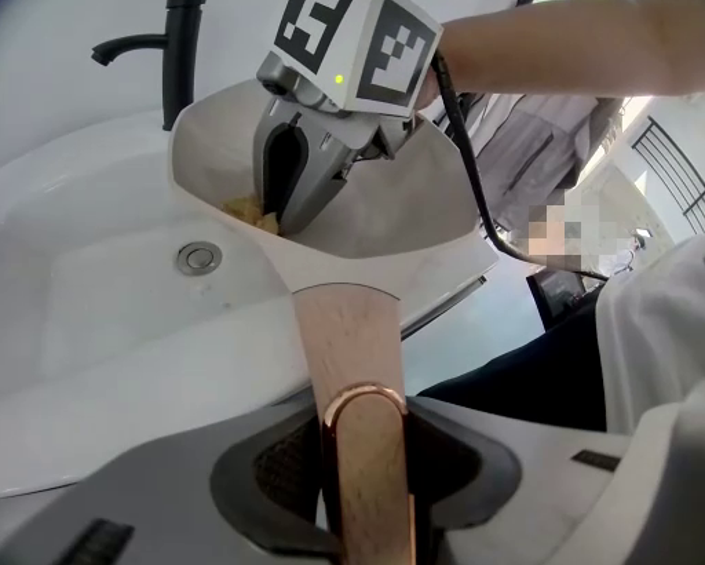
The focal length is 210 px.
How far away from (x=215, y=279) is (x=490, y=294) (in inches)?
72.14

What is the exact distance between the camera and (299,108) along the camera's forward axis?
0.118 metres

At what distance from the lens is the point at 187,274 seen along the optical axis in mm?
230

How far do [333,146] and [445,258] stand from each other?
0.172 m

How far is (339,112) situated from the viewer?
4.04 inches

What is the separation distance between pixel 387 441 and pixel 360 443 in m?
0.013

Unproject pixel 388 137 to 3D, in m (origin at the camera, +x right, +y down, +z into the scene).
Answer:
(0.025, -0.103, 0.129)

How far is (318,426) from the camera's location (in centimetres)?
8.1

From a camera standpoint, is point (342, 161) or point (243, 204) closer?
point (342, 161)

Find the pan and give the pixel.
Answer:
(388, 214)

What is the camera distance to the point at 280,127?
5.16 inches

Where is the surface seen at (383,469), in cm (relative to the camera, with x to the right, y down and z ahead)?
(1.3, 8.5, 7.4)

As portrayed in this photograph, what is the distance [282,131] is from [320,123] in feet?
0.122

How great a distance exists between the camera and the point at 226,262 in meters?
0.257

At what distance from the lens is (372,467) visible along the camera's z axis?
74 millimetres

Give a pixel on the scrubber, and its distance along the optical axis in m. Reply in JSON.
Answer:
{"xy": [247, 211], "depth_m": 0.164}

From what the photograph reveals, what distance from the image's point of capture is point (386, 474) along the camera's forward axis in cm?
7.3

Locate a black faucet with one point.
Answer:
(168,37)

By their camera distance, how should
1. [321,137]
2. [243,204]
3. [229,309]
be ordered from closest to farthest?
[321,137], [243,204], [229,309]

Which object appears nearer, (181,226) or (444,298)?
(444,298)
